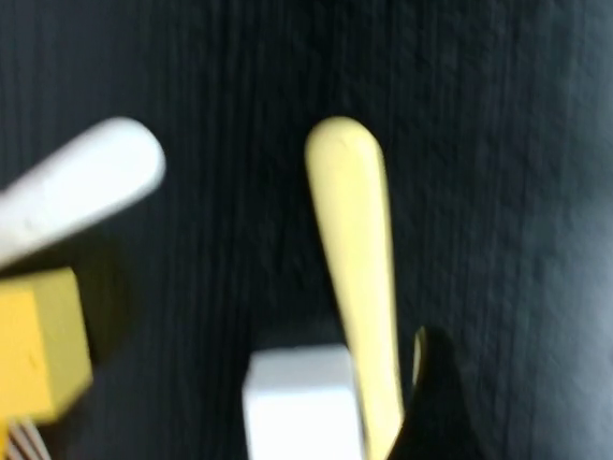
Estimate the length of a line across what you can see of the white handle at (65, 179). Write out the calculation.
Physical size ≈ 2.5 cm
Opposite edges: (52, 153), (90, 226)
Apparent size = √((90 - 52)² + (226 - 153)²) = 82 px
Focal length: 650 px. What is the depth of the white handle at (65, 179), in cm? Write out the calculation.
Distance from the camera = focal length × physical size / apparent size = 650 × 2.5 / 82 = 19.8 cm
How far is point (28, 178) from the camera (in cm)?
19.8
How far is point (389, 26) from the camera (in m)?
0.192
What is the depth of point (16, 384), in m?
0.180
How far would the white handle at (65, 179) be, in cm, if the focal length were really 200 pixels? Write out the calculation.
Distance from the camera = focal length × physical size / apparent size = 200 × 2.5 / 82 = 6.1 cm
